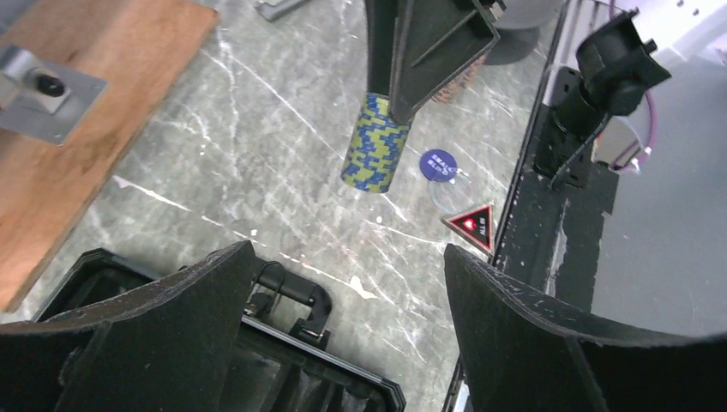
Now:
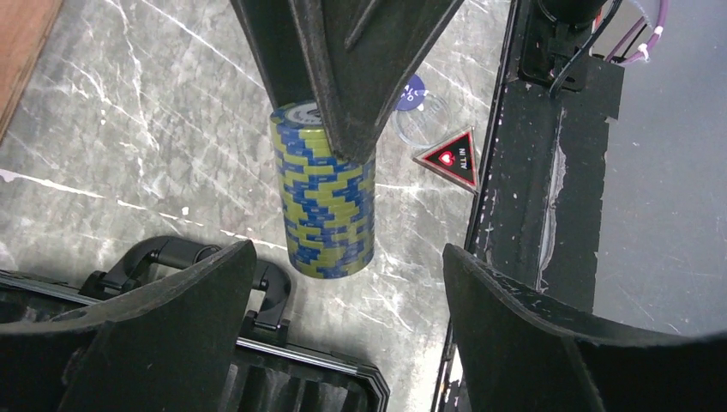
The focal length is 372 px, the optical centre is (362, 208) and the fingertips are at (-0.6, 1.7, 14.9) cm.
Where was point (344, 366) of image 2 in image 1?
[371, 375]
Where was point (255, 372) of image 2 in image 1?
[293, 371]
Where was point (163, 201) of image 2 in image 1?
[237, 222]
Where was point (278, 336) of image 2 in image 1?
[319, 342]
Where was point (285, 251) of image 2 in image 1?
[330, 279]
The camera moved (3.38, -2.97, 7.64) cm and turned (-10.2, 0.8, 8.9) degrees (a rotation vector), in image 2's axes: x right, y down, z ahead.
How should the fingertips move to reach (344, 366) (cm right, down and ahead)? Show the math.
In image 1: (371, 375)
Lens distortion: small
Corrected for the turn = (371, 375) rotated by (10.2, -0.8, -8.9) degrees = (385, 298)
Parallax in y = 298 - 366 = -68 px
Pixels from centre = 298 - 208 = 90 px
Depth = (focal length * move down - pixels from centre * move ahead) / parallax = (372 * (-2.97) - 90 * 7.64) / (-68) = (-1104.84 - 687.6) / (-68) = -1792.44 / (-68) = 26.4 cm
Right of the camera = (x - centre x) * depth / focal length = (344 - 362) * 26.4 / 372 = -1.3 cm
Down from the camera = (y - centre y) * depth / focal length = (366 - 208) * 26.4 / 372 = 11.2 cm
Offset = (right, down, depth) - fingertips = (-1.3, 11.2, 26.4) - (-0.6, 1.7, 14.9) = (-0.7, 9.5, 11.5) cm
If I closed now, would that point be between the fingertips? no
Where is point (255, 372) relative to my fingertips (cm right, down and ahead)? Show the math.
In image 1: (293, 371)
Lens distortion: small
Corrected for the turn = (293, 371) rotated by (10.2, -0.8, -8.9) degrees = (312, 306)
Parallax in y = 306 - 372 = -66 px
Pixels from centre = 306 - 208 = 98 px
Depth = (focal length * move down - pixels from centre * move ahead) / parallax = (372 * (-2.97) - 98 * 7.64) / (-66) = (-1104.84 - 748.72) / (-66) = -1853.56 / (-66) = 28.1 cm
Right of the camera ~ -8.2 cm
Down from the camera ~ 12.4 cm
Offset = (right, down, depth) - fingertips = (-8.2, 12.4, 28.1) - (-0.6, 1.7, 14.9) = (-7.6, 10.7, 13.2) cm
If I closed now, would that point be between the fingertips? no
